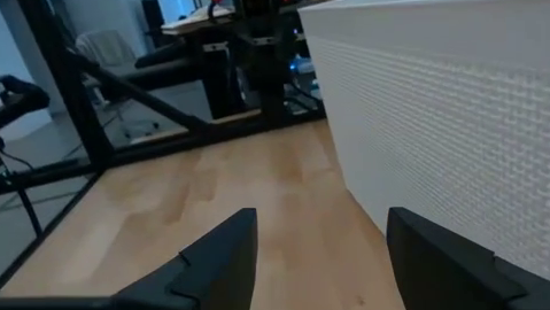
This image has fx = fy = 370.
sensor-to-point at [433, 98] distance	18.6cm
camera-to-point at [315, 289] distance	33.4cm
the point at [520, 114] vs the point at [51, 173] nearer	the point at [520, 114]
